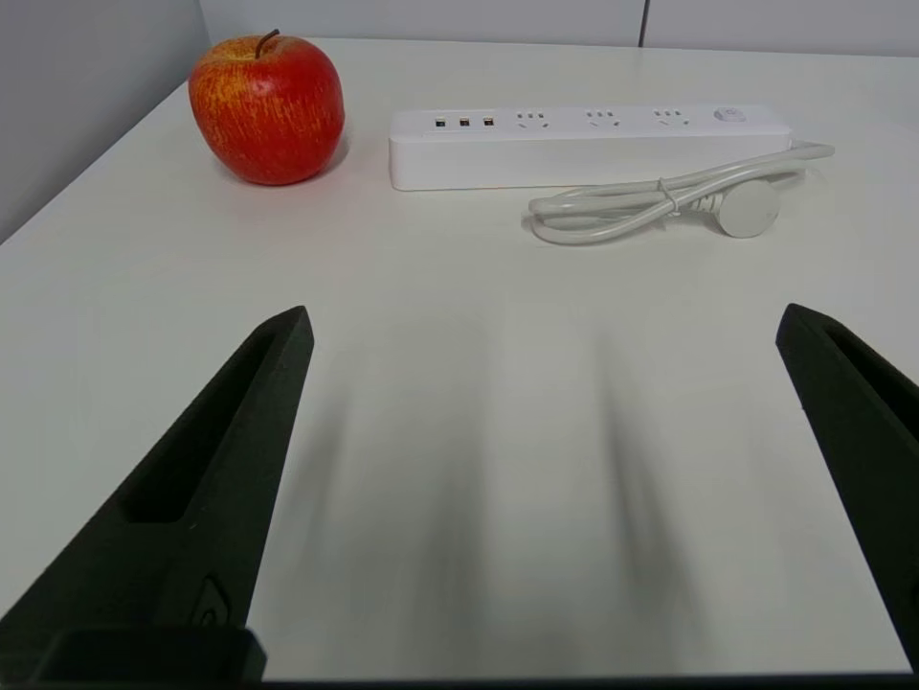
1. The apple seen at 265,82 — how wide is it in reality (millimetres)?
around 78 mm
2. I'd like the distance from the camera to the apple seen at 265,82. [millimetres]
around 316 mm
